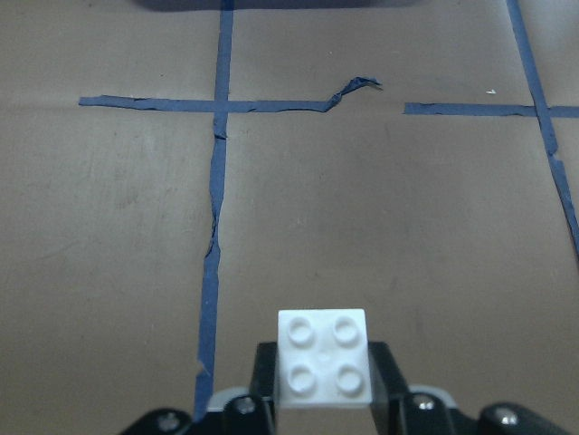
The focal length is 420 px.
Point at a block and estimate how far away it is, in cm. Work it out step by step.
Pixel: (322, 343)
Endpoints: (324, 310), (324, 407)
Size in pixels = 407 - 310 = 97 px
Actual size ≈ 3.2 cm
Depth = focal length * actual size / size in pixels = 420 * 3.2 / 97 = 13.9 cm
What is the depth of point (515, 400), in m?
0.244
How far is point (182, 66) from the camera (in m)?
0.318
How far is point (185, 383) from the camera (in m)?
0.241
